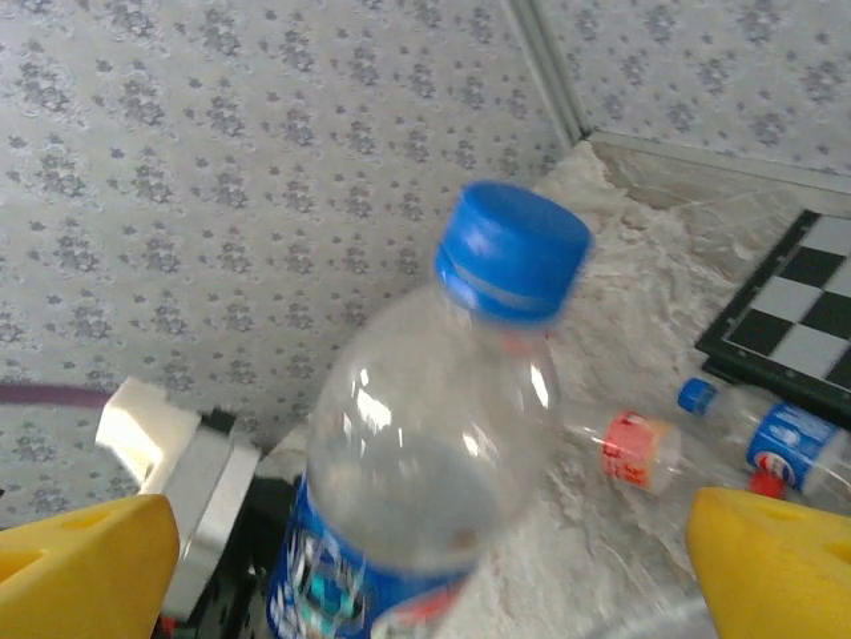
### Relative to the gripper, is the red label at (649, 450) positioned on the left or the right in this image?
Right.

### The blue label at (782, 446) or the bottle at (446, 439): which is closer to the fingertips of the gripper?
The bottle.

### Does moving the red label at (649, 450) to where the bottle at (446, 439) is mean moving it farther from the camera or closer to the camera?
Closer.

